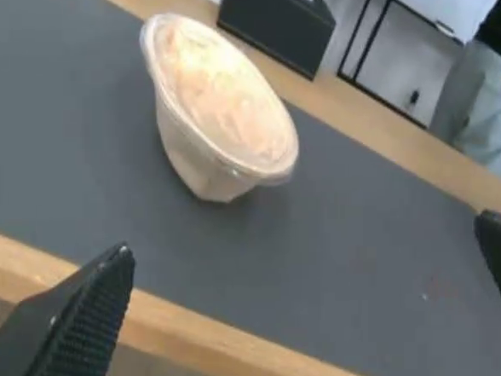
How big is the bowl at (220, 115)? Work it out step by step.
Physical size ≈ 19.2 cm
Opposite edges: (181, 14), (249, 190)
Size in pixels = √((249 - 181)² + (190 - 14)²) = 189 px
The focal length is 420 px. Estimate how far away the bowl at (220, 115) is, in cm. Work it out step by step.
Depth = focal length · physical size / size in pixels = 420 · 19.2 / 189 = 42.7 cm
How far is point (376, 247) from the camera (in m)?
0.475
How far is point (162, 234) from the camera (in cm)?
32.6
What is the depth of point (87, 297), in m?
0.089
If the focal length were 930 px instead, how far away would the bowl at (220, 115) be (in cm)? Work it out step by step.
Depth = focal length · physical size / size in pixels = 930 · 19.2 / 189 = 94.5 cm
